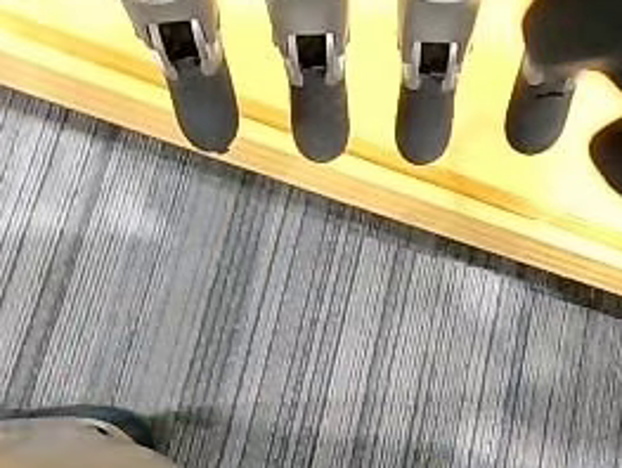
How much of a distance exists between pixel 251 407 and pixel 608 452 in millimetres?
279

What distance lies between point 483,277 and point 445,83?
40.1cm

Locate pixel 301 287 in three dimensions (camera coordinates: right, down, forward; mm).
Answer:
(-5, 39, 522)

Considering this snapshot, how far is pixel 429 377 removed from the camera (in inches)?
20.55

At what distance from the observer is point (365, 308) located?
526 mm

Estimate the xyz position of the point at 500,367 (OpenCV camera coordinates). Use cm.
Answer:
(14.7, 10.3, 53.3)

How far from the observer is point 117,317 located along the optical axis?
19.55 inches

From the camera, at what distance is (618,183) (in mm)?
72

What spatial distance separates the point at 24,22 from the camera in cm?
33.6

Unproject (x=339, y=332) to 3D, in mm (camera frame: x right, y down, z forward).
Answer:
(23, 72, 519)

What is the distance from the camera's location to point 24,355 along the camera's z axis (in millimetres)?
483

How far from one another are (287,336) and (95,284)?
5.36 inches

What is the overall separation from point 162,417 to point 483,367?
238 millimetres

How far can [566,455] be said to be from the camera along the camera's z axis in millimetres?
526

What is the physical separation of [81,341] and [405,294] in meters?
0.231

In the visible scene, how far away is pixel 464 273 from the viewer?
1.787 feet

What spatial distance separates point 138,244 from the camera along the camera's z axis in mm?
511
